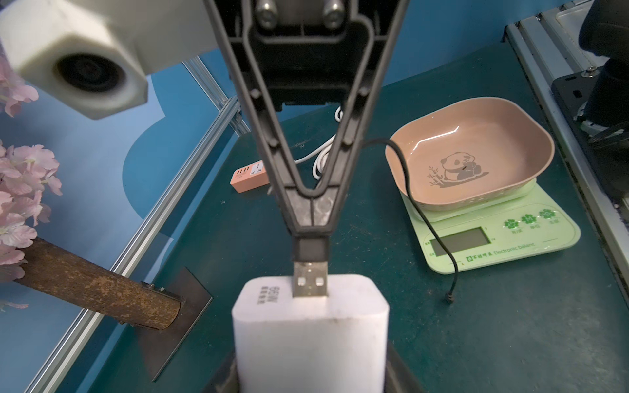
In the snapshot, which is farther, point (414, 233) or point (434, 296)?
point (414, 233)

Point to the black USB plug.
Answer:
[310, 253]

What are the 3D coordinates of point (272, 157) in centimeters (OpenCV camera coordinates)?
(-1.2, -1.7, 7.1)

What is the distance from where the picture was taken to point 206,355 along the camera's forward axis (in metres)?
0.323

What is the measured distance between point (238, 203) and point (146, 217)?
0.659 feet

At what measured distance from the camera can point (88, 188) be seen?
1.389 ft

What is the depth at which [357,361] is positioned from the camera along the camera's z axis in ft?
0.216

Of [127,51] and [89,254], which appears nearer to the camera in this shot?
[127,51]

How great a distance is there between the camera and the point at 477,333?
20.8cm

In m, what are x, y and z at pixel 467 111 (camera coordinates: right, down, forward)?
(0.203, -0.122, 0.283)

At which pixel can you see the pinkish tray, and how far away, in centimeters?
(469, 146), 27.8 centimeters

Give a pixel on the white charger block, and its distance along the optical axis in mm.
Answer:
[310,333], 64 mm

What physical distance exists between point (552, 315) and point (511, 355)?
1.99 inches

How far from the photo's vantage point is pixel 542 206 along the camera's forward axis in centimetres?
22.3

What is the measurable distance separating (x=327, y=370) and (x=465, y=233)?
243mm

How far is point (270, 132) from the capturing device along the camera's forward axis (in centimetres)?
7.3

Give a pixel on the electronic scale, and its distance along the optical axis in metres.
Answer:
(531, 238), 0.214 metres

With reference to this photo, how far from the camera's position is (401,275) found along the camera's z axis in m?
0.266

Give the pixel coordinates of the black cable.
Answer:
(409,190)

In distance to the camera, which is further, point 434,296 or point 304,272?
point 434,296

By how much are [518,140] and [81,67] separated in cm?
34.9

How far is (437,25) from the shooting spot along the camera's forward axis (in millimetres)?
427
